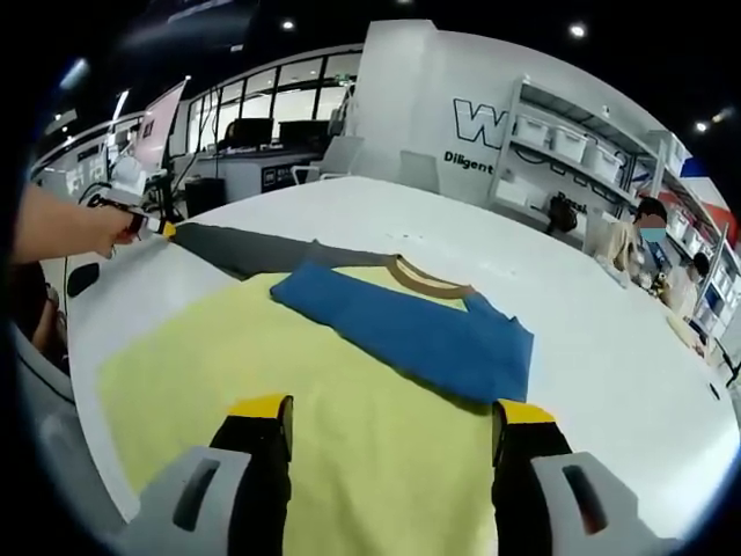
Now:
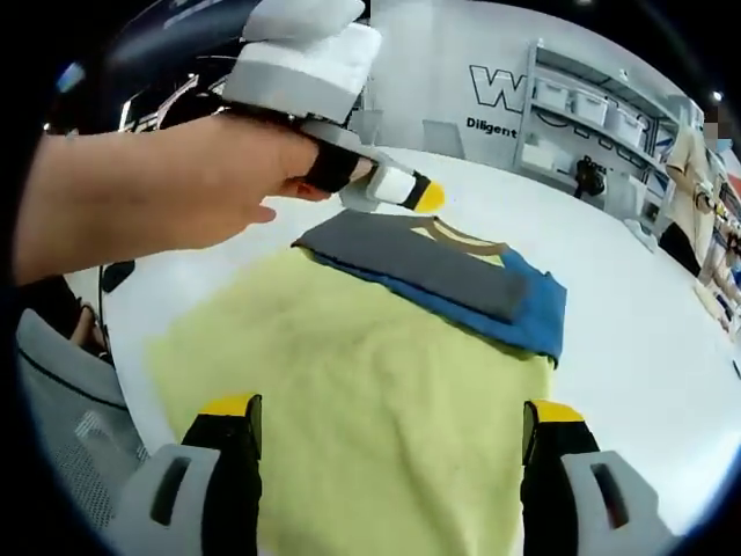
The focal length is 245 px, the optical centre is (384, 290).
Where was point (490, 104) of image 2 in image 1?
[469, 139]
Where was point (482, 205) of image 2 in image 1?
[449, 243]
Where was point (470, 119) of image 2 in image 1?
[448, 153]
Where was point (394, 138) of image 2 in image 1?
[371, 167]
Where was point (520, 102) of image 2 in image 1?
[499, 138]
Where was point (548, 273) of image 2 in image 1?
[514, 318]
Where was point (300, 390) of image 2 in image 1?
hidden
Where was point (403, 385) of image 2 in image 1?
[348, 438]
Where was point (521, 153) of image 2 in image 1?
[496, 189]
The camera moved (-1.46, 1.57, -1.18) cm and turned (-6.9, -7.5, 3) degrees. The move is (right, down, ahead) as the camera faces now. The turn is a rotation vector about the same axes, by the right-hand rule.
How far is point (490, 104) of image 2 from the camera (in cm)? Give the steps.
Same point in image 1: (469, 139)
Lens distortion: too large to triangulate
Depth by eye ≈ 175.4 cm
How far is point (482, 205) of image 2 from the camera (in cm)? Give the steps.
Same point in image 1: (449, 243)
Lens distortion: too large to triangulate
Depth by eye ≈ 47.0 cm
